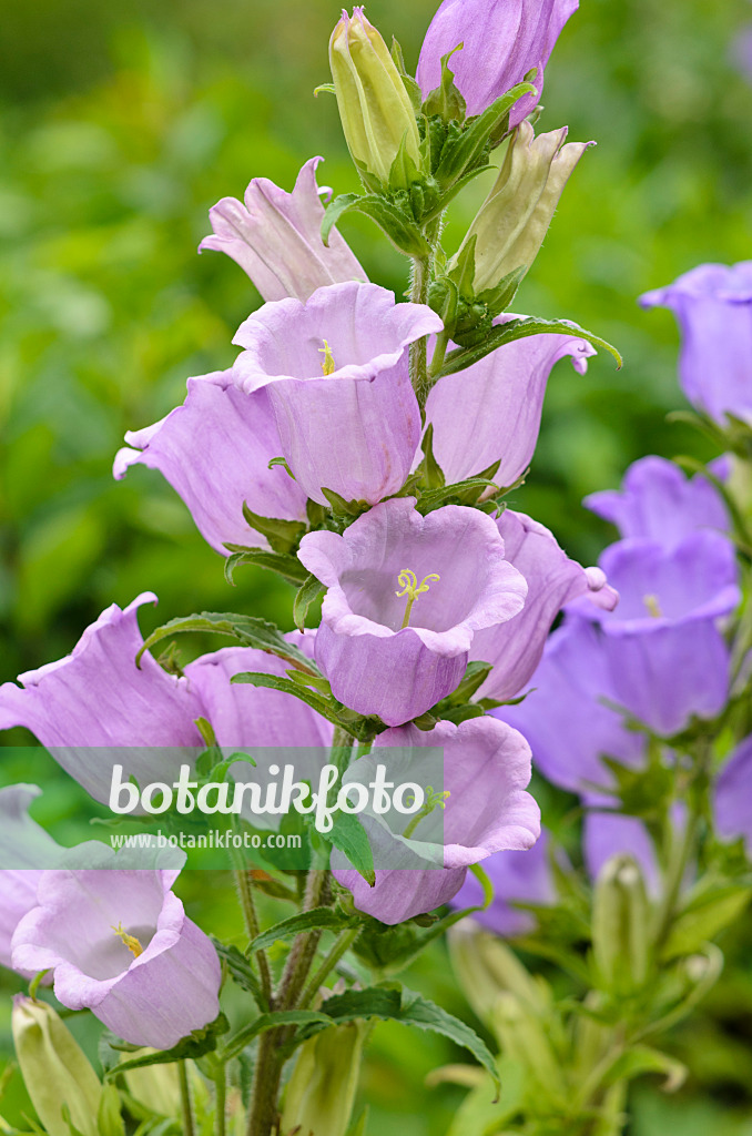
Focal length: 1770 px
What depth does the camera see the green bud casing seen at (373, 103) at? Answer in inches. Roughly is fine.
15 inches
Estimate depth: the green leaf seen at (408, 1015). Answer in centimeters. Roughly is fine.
39 centimeters
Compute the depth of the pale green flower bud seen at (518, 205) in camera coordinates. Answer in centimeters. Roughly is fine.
39 centimeters
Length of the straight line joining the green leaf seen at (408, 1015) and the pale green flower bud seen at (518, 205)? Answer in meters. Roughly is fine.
0.18 meters
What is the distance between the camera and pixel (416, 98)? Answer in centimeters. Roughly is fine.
39 centimeters
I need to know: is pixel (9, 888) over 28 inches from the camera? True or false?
false
